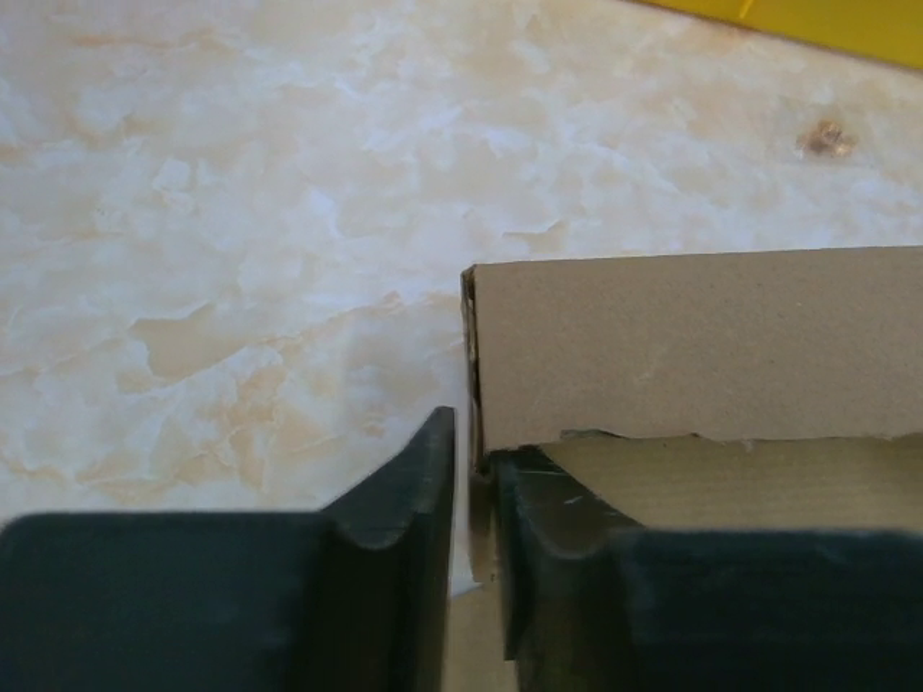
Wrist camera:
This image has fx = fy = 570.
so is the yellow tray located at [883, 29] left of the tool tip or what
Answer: No.
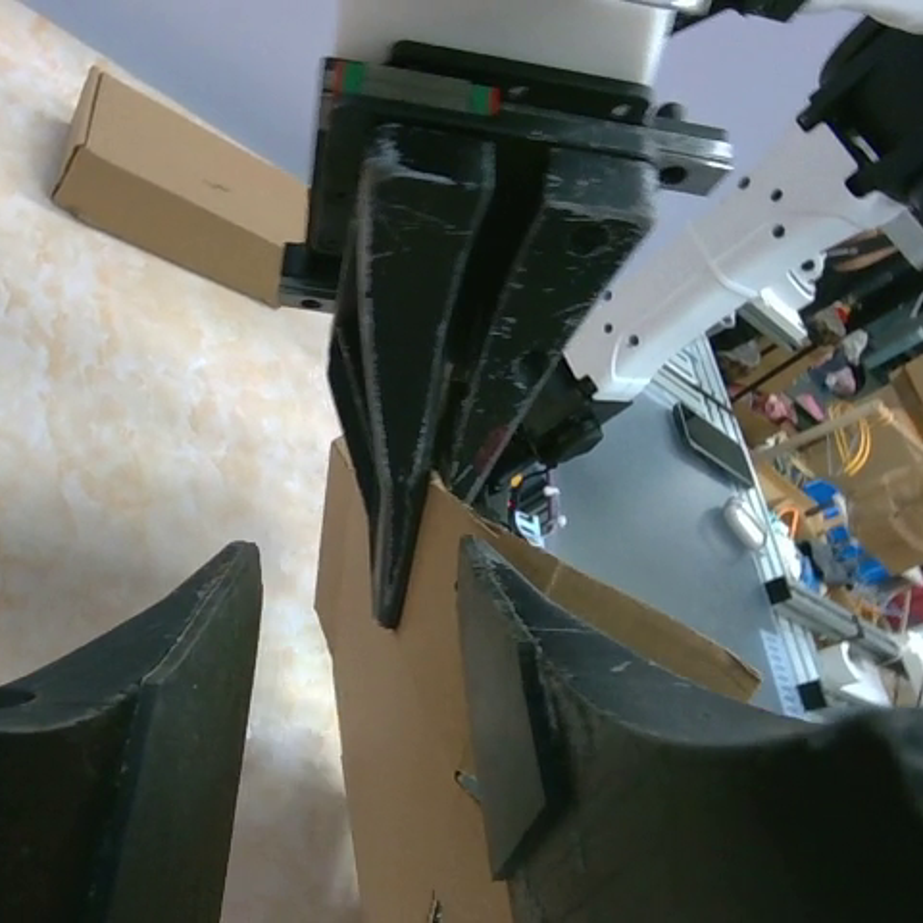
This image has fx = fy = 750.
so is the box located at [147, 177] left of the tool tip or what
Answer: Yes.
